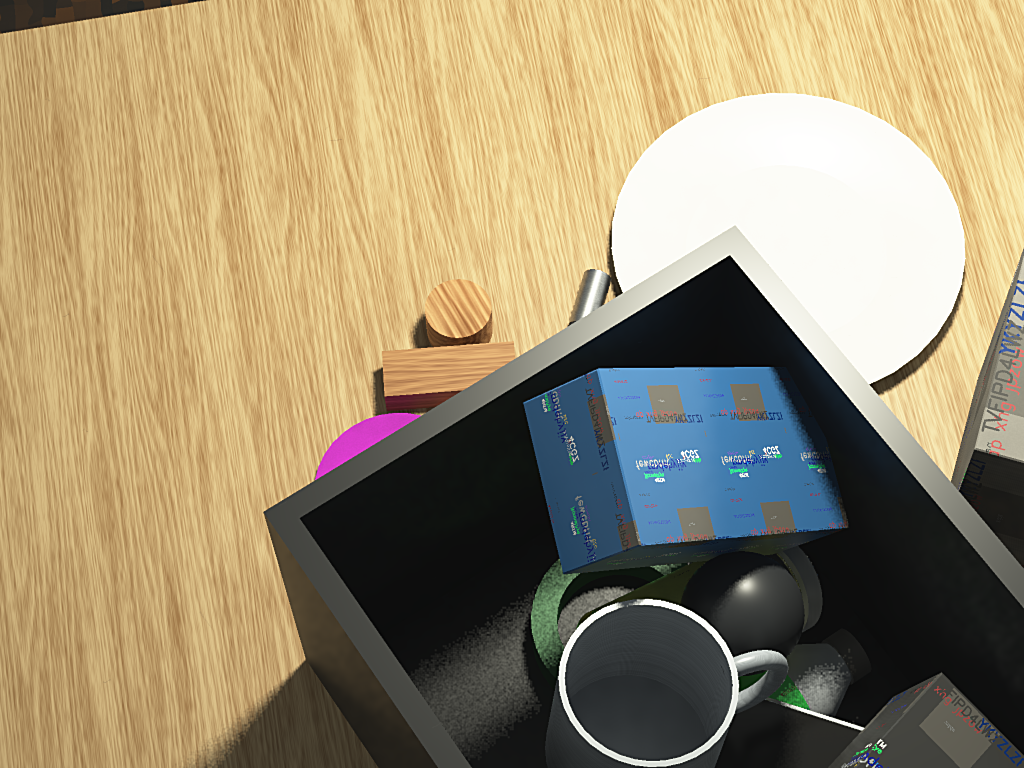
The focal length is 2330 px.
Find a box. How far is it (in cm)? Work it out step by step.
Position in the image: (681, 466)
Edge pixels: (676, 368), (695, 561)
Apparent size = √((695 - 676)² + (561 - 368)²) = 194 px
Actual size ≈ 10.4 cm
Distance from the camera = focal length · actual size / apparent size = 2330 · 10.4 / 194 = 124.9 cm
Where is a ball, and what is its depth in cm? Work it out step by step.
Position in the image: (747, 603)
Edge pixels: (706, 562), (794, 646)
Apparent size = √((794 - 706)² + (646 - 562)²) = 122 px
Actual size ≈ 6.4 cm
Distance from the camera = focal length · actual size / apparent size = 2330 · 6.4 / 122 = 122.2 cm
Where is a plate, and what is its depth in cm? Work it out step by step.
Position in the image: (806, 216)
Edge pixels: (638, 162), (961, 282)
Apparent size = √((961 - 638)² + (282 - 162)²) = 345 px
Actual size ≈ 22.3 cm
Distance from the camera = focal length · actual size / apparent size = 2330 · 22.3 / 345 = 150.6 cm
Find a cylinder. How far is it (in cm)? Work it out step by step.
Position in the image: (458, 314)
Edge pixels: (425, 314), (491, 309)
Apparent size = √((491 - 425)² + (314 - 309)²) = 66 px
Actual size ≈ 4.1 cm
Distance from the camera = focal length · actual size / apparent size = 2330 · 4.1 / 66 = 144.7 cm
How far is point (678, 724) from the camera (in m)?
1.234
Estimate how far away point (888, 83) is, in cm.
156.5
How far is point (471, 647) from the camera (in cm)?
138.7
